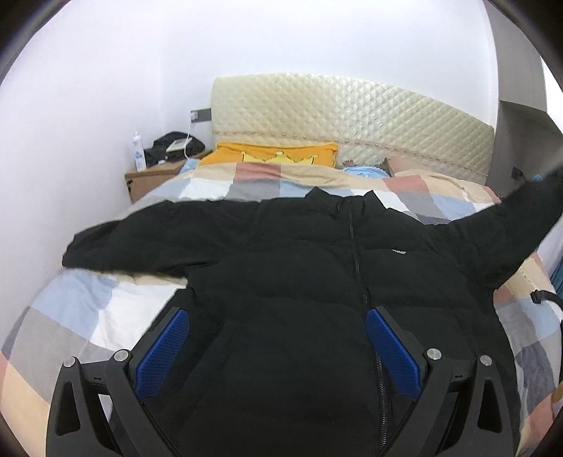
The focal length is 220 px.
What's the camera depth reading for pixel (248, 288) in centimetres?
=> 32.3 cm.
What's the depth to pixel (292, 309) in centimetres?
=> 29.1 cm.
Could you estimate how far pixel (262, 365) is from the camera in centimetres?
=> 21.7 cm.
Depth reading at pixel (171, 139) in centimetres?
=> 120.0 cm.
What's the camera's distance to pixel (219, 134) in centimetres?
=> 110.1 cm.
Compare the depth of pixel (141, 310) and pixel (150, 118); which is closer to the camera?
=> Pixel (141, 310).
